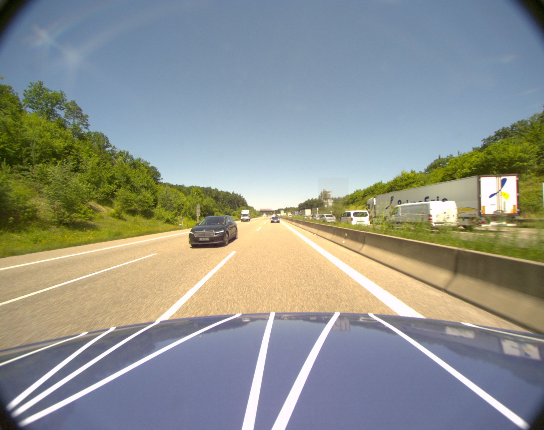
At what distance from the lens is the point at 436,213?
42.5 feet

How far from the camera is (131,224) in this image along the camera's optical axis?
2263 centimetres

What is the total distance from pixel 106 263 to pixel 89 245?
805 centimetres

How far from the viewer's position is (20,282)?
5388 mm

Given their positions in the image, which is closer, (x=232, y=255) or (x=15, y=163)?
(x=232, y=255)

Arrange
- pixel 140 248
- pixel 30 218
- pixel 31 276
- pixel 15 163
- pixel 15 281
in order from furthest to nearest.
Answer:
pixel 15 163 > pixel 30 218 > pixel 140 248 > pixel 31 276 > pixel 15 281

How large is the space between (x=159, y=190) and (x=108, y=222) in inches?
669

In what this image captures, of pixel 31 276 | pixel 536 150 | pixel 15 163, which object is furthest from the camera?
pixel 536 150

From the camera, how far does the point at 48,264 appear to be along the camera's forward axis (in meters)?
7.52

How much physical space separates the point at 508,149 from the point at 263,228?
112 ft

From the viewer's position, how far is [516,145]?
2988cm

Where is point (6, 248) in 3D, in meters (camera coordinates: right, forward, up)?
(-15.35, 10.99, -1.80)

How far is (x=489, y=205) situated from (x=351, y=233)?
1196 cm

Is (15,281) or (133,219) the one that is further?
(133,219)

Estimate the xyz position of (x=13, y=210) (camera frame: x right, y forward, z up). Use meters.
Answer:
(-17.45, 12.85, 0.43)

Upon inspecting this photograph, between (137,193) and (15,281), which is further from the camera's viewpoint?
(137,193)

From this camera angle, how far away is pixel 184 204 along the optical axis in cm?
4217

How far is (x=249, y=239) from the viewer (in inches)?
528

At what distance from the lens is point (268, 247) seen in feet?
32.8

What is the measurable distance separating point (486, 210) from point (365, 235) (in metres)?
11.6

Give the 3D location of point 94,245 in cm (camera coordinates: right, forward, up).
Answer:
(-1236, 1321, -194)

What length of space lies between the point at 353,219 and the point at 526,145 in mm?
27342

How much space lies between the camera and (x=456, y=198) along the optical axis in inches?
588
